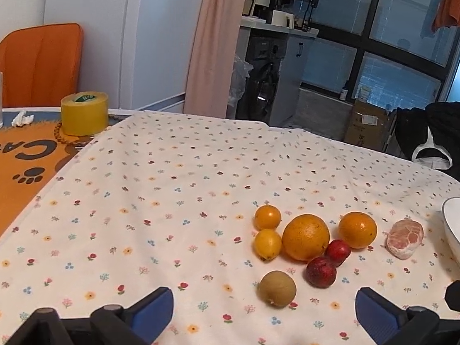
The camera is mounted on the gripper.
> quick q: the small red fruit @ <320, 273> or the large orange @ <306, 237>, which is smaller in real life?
the small red fruit
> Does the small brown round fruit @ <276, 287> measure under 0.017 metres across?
no
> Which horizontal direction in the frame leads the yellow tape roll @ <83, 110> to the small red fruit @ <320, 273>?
right
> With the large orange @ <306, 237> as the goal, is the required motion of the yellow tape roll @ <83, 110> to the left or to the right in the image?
right
